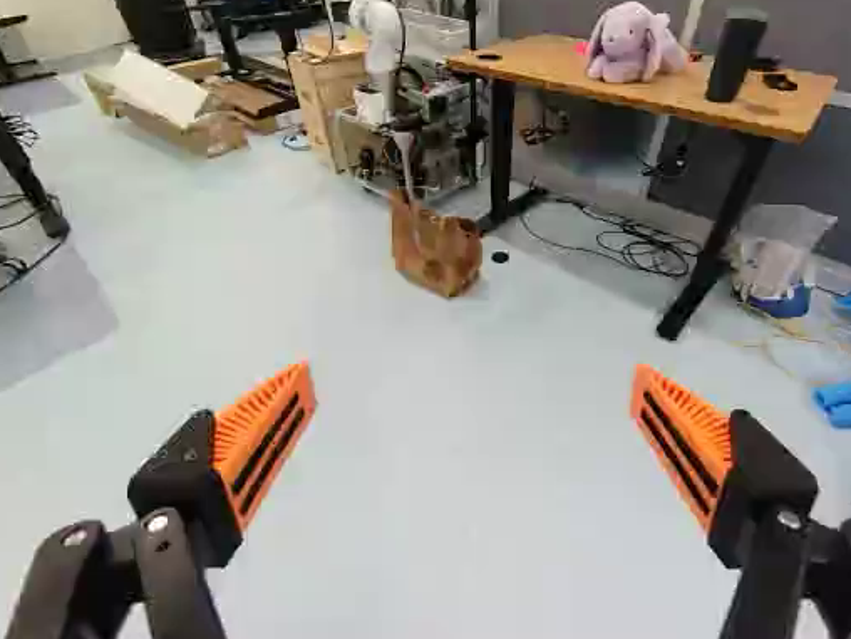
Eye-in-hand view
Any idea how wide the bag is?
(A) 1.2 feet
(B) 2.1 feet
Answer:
(A) 1.2 feet
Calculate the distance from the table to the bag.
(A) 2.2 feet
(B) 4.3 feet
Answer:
(A) 2.2 feet
